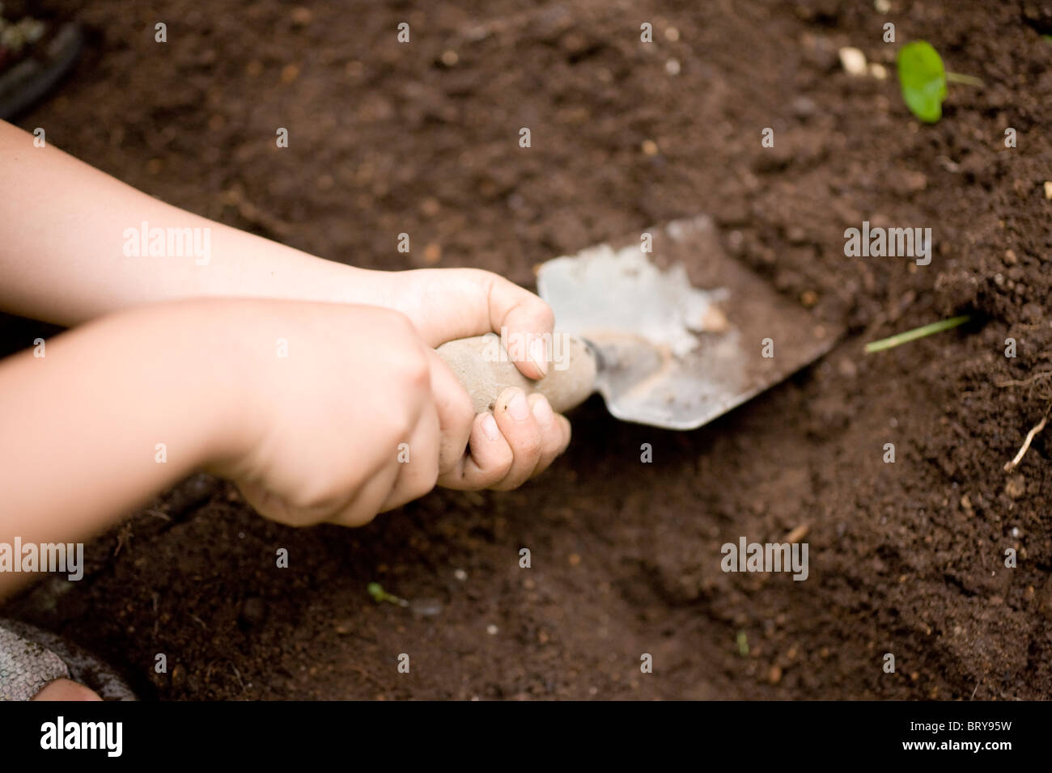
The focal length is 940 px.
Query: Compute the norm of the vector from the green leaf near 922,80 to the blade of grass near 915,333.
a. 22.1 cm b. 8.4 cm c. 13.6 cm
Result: c
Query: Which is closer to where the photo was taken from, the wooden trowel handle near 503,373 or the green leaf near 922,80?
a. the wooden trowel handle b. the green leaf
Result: a
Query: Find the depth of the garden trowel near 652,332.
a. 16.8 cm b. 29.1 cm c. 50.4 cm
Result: c
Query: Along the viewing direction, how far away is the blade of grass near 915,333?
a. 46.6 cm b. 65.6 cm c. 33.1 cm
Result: a
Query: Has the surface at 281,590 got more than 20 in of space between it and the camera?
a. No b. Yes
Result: a
